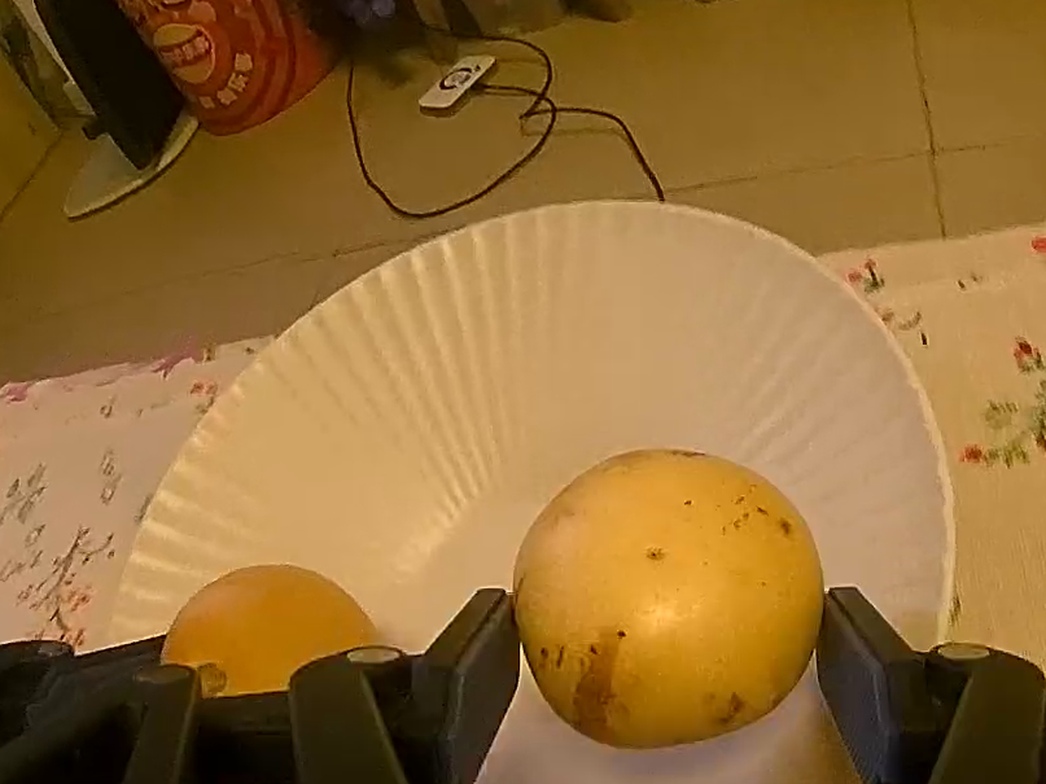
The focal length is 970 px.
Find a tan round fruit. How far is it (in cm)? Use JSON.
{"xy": [670, 583], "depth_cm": 12.4}
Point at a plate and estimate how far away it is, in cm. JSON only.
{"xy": [389, 449], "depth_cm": 26.2}
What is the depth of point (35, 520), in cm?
32.5
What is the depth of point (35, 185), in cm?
145.6
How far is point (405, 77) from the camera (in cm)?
113.0
